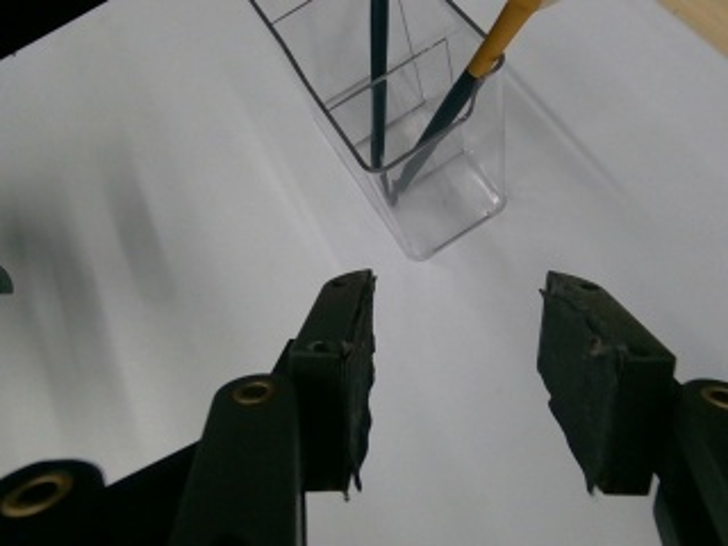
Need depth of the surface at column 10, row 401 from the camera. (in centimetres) 29.1 centimetres
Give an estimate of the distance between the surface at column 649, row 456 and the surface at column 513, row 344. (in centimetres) 15.9 centimetres
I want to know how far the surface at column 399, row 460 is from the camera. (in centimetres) 22.1 centimetres
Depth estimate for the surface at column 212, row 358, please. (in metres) 0.266 metres
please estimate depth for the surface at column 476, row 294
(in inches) 9.4 inches
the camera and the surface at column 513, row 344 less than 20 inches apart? yes
